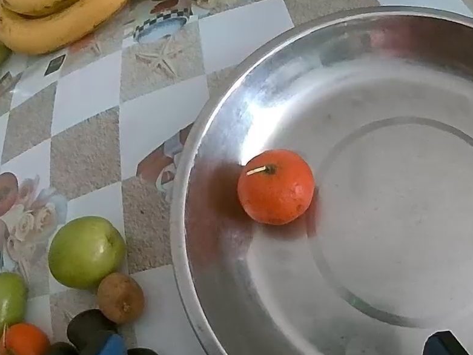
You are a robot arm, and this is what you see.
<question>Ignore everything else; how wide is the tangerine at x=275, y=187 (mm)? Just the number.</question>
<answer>36</answer>
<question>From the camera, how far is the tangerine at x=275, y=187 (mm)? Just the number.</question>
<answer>165</answer>
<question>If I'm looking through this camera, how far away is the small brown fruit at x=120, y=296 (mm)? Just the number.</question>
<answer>174</answer>
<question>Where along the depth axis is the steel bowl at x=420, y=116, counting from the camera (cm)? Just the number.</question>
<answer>18.9</answer>
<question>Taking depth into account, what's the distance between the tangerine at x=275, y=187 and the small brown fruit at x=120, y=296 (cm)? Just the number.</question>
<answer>9.4</answer>
